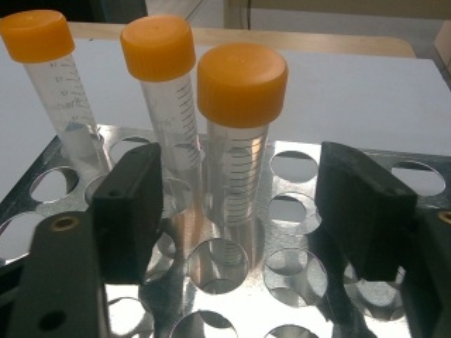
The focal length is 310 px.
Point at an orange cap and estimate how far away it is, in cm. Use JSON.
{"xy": [34, 31], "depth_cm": 9.6}
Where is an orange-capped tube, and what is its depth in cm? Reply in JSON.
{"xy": [241, 68], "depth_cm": 6.8}
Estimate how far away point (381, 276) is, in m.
0.073
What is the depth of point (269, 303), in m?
0.086
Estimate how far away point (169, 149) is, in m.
0.117
